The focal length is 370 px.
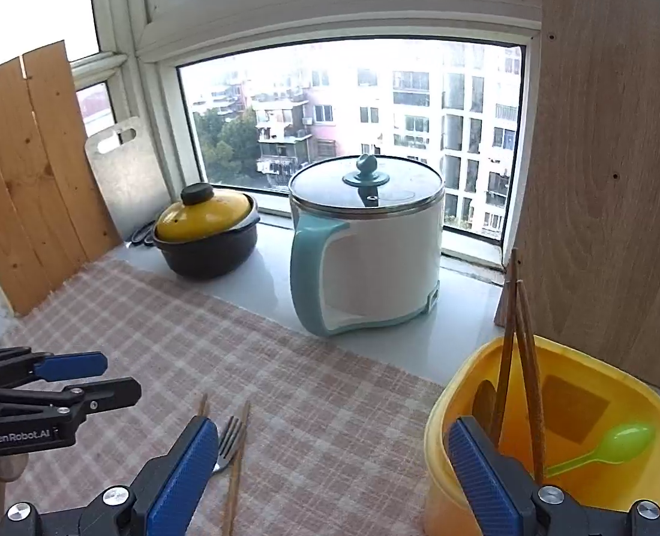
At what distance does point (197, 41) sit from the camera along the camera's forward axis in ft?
1.660

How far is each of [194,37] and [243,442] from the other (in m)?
0.607

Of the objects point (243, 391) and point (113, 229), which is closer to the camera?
point (243, 391)

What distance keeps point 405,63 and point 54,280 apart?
27.15 inches

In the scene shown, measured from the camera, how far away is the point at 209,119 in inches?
27.00

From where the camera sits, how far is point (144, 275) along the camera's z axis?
55.3cm

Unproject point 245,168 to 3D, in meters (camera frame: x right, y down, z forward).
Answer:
(-0.167, -0.202, 0.709)

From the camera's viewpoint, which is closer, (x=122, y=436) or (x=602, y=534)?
(x=602, y=534)

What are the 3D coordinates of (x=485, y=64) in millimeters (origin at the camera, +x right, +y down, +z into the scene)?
(190, -263, 383)

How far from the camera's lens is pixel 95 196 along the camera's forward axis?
600mm

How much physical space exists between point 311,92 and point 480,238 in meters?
0.344

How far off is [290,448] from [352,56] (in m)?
0.502

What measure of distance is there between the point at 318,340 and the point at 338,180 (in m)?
0.177

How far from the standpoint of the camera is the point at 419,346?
0.385 m

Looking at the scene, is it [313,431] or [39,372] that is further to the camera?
[313,431]

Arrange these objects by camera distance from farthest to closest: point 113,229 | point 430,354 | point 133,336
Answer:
point 113,229 > point 133,336 > point 430,354

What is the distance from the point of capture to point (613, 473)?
16.4cm

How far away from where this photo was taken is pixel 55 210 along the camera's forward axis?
533 millimetres

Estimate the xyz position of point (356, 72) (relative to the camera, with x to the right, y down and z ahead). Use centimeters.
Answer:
(3.6, -28.7, 48.5)

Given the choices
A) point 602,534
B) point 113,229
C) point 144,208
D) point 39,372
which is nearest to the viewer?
point 602,534

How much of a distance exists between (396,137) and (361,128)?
0.057 metres

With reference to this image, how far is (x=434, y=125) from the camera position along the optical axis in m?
0.471

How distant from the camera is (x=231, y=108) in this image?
2.098 ft
